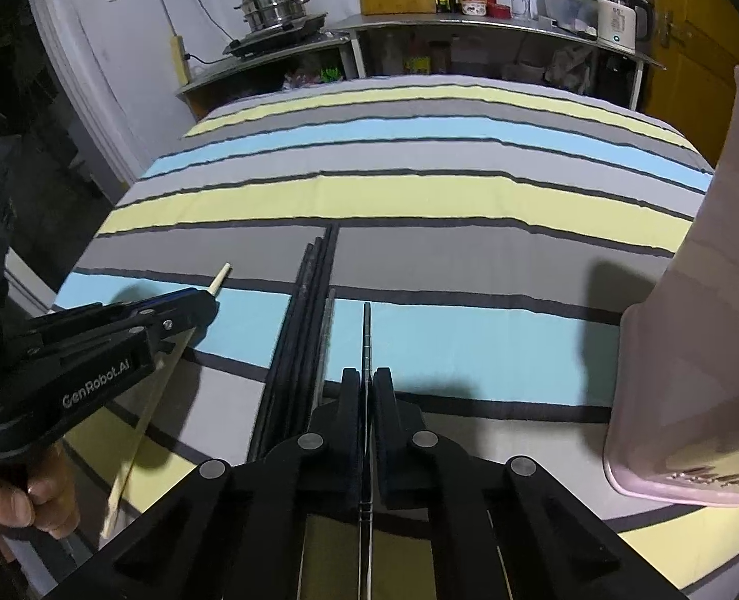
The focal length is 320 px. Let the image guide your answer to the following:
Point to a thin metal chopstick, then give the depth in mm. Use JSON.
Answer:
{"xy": [365, 334], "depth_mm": 144}

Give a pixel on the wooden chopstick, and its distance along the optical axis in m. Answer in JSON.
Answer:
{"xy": [159, 386], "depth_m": 0.149}

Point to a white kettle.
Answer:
[618,19]

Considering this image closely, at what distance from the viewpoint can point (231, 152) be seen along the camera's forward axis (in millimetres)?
293

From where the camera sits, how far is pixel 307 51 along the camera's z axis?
802 millimetres

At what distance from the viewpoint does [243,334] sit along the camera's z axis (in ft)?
0.520

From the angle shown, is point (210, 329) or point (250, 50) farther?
point (250, 50)

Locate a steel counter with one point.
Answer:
(467, 22)

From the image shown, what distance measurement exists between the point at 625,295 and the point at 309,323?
0.171 meters

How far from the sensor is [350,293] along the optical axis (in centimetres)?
16.1

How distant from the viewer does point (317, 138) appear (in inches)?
10.53

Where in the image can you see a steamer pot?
[275,4]

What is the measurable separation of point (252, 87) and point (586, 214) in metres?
1.353

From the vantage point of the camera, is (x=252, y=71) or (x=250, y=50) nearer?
(x=250, y=50)

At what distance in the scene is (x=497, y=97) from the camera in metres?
0.279

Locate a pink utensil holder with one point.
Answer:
(697,344)

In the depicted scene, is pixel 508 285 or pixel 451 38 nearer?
pixel 508 285

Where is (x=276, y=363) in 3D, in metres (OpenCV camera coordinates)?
(-0.045, 0.030, 0.145)

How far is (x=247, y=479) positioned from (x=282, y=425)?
66 mm

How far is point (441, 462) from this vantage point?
0.218 feet

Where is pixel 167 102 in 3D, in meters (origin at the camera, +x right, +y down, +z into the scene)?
(-0.784, -0.778, 0.866)

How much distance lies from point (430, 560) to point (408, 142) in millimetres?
271

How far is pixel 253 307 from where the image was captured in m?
0.168
